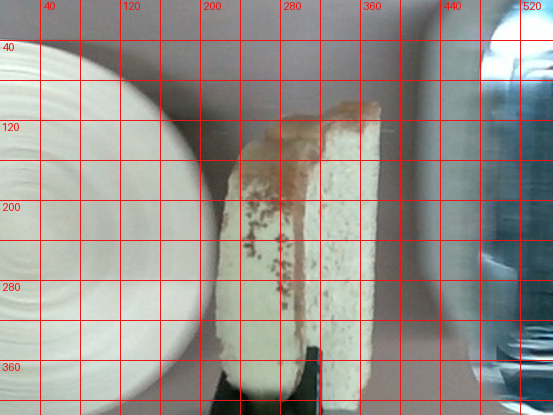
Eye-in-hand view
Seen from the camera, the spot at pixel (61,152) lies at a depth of 49.9 centimeters.
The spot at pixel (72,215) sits 51.5 centimeters from the camera.
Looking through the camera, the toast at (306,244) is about 13.7 centimeters away.
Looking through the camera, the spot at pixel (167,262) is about 51.6 centimeters away.
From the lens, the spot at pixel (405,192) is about 51.1 centimeters away.
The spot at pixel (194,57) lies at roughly 49.7 centimeters from the camera.
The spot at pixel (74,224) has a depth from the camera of 51.7 centimeters.
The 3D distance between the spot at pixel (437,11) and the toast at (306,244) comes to 39.1 centimeters.
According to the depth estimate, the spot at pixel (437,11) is 47.5 centimeters from the camera.
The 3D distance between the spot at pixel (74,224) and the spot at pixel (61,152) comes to 5.8 centimeters.
